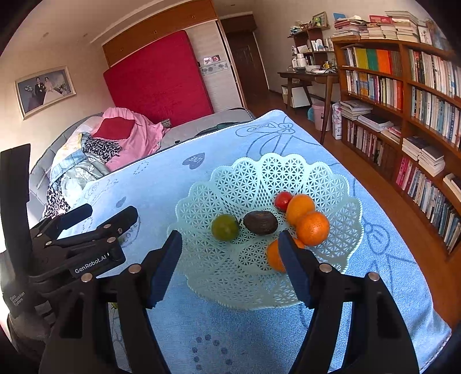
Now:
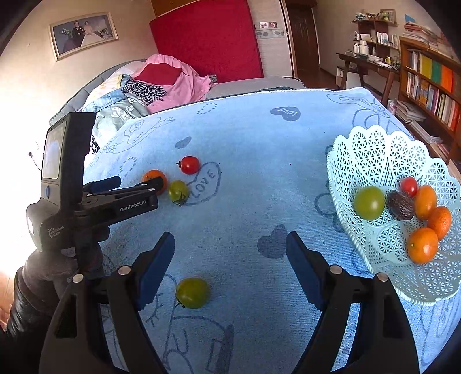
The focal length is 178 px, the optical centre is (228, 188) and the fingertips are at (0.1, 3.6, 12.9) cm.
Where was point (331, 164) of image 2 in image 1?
[183, 207]
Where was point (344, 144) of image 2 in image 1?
[204, 186]
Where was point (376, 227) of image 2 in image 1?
[239, 245]
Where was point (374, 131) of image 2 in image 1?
[239, 163]
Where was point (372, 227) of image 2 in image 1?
[235, 246]
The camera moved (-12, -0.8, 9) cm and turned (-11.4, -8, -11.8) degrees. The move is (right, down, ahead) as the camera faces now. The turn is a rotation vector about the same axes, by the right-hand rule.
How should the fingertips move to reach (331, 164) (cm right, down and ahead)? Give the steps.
Same point in image 1: (183, 207)
Lens distortion: too large to triangulate
Estimated depth ~ 14.3 cm
Right of the camera ~ 9.5 cm
Down from the camera ~ -2.3 cm
From the fingertips = (right, down, depth) - fingertips = (9.5, -2.3, 14.3) - (0.1, 3.6, 12.9) = (9.4, -5.9, 1.4) cm
Would the fingertips close on that exact spot? no
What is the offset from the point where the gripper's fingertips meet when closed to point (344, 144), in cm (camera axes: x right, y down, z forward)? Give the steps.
Same point in image 1: (204, 186)
Lens distortion: too large to triangulate
Estimated depth ~ 16.1 cm
Right of the camera ~ 12.8 cm
Down from the camera ~ -4.9 cm
From the fingertips = (right, down, depth) - fingertips = (12.8, -4.9, 16.1) - (0.1, 3.6, 12.9) = (12.7, -8.5, 3.2) cm
Would the fingertips close on that exact spot? no
